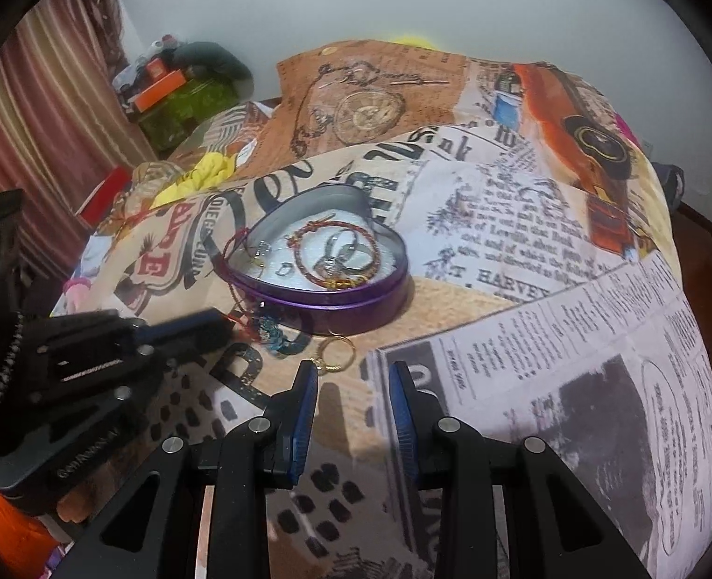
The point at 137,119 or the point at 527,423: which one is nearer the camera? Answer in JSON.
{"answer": "point at 527,423"}
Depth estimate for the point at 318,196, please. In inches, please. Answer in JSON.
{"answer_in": 7.5}
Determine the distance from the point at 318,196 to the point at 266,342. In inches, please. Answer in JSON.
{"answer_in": 4.1}
